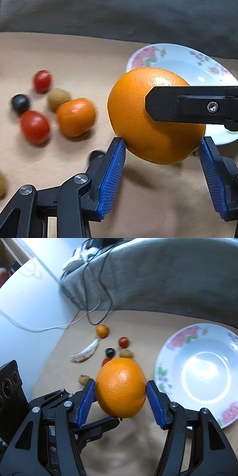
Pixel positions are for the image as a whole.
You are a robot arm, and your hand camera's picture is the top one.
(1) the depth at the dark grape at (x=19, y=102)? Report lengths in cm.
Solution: Roughly 18.4 centimetres from the viewpoint.
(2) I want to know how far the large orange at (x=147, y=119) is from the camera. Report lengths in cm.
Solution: 10.8 centimetres.
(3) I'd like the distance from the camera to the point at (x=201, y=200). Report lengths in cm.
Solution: It's about 17.2 centimetres away.
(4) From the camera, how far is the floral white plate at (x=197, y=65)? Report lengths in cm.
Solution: 28.0 centimetres.
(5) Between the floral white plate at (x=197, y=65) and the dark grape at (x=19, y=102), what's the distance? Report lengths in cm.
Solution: Looks like 25.9 centimetres.
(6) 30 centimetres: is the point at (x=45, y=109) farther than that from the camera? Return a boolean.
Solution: false
